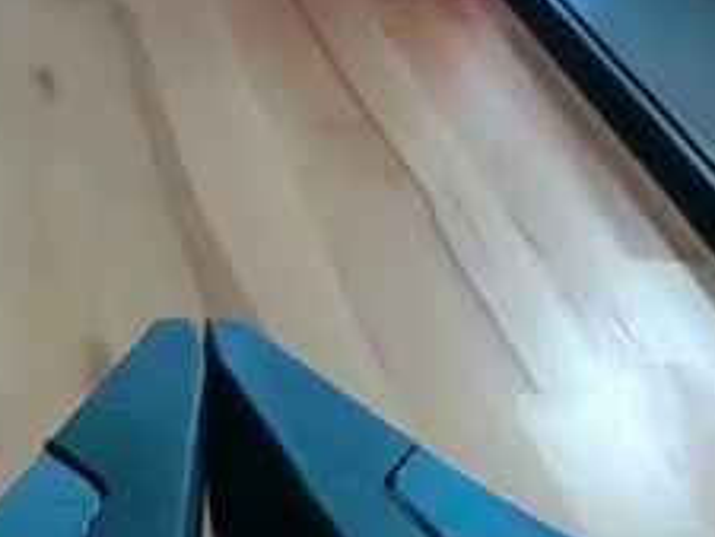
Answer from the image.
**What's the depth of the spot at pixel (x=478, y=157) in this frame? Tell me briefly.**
The distance from the camera to the spot at pixel (x=478, y=157) is 464 millimeters.

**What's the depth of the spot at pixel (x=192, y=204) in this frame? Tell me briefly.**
The distance from the camera to the spot at pixel (x=192, y=204) is 367 millimeters.

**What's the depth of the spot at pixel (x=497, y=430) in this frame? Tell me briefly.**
The distance from the camera to the spot at pixel (x=497, y=430) is 344 millimeters.

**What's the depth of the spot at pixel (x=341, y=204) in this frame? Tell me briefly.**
The distance from the camera to the spot at pixel (x=341, y=204) is 401 millimeters.

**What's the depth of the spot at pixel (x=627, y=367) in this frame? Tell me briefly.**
The distance from the camera to the spot at pixel (x=627, y=367) is 393 millimeters.

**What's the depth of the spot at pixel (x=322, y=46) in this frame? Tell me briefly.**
The distance from the camera to the spot at pixel (x=322, y=46) is 489 millimeters.

